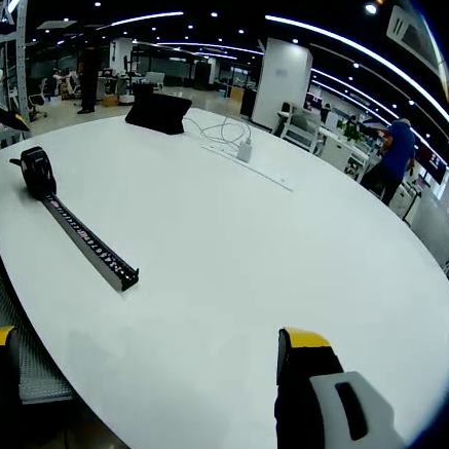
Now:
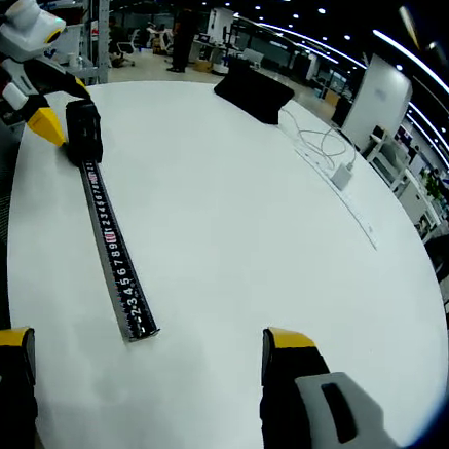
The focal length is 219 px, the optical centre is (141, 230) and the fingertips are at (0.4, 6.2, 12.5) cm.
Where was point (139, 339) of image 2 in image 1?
[128, 288]
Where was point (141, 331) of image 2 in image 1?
[127, 279]
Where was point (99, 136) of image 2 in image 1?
[51, 173]
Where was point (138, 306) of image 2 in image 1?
[118, 265]
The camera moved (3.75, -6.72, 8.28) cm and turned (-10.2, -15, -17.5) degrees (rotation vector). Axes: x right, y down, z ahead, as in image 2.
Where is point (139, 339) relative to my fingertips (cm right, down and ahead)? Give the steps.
Match in image 1: (128, 288)
Lens distortion: too large to triangulate
Estimated depth ~ 17.2 cm
Right of the camera ~ -0.2 cm
Down from the camera ~ 9.4 cm
From the fingertips = (right, down, depth) - fingertips = (-0.2, 9.4, 17.2) - (0.4, 6.2, 12.5) = (-0.6, 3.2, 4.7) cm
Would the fingertips close on that exact spot? no
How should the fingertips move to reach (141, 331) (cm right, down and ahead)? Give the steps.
Match in image 1: (127, 279)
Lens distortion: too large to triangulate
Estimated depth ~ 16.0 cm
Right of the camera ~ 0.0 cm
Down from the camera ~ 8.0 cm
From the fingertips = (right, down, depth) - fingertips = (0.0, 8.0, 16.0) - (0.4, 6.2, 12.5) = (-0.4, 1.8, 3.5) cm
Would the fingertips close on that exact spot? no
